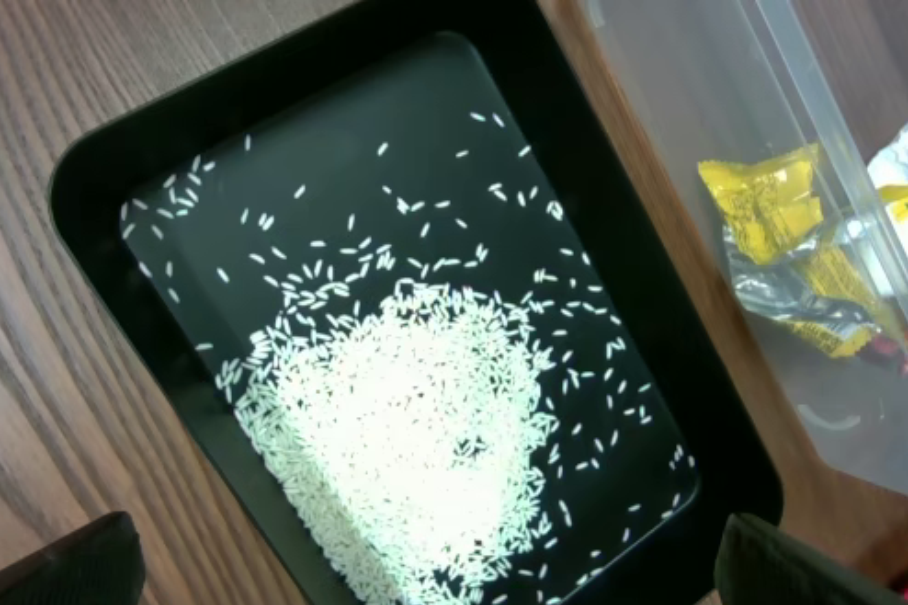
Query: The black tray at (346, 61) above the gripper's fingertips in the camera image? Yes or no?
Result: Yes.
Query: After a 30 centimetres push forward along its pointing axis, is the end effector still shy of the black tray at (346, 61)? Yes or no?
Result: No.
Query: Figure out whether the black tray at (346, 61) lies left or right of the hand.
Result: left
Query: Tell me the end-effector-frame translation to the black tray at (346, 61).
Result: Left: 3.4 centimetres, then up: 6.5 centimetres, then forward: 18.6 centimetres.
